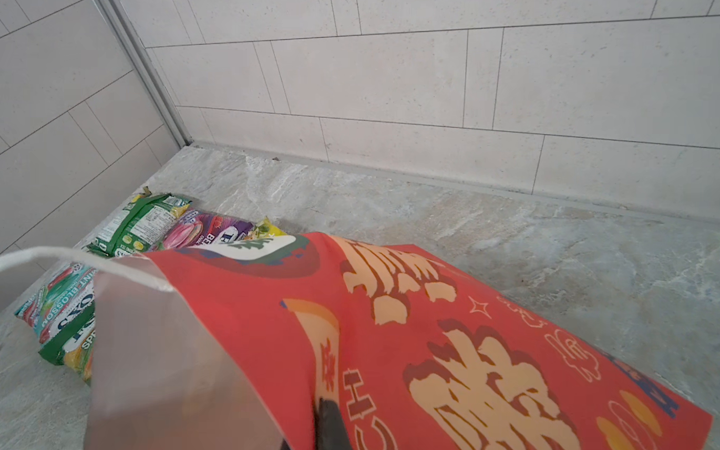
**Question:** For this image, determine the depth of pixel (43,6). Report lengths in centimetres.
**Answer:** roughly 54 centimetres

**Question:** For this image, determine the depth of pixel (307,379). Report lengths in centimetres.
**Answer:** roughly 9 centimetres

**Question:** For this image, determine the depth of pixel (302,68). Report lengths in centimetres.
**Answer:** roughly 56 centimetres

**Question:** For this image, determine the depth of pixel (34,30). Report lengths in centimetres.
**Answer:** roughly 54 centimetres

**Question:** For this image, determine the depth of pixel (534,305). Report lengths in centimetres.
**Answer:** roughly 41 centimetres

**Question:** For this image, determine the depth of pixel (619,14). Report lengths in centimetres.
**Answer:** roughly 37 centimetres

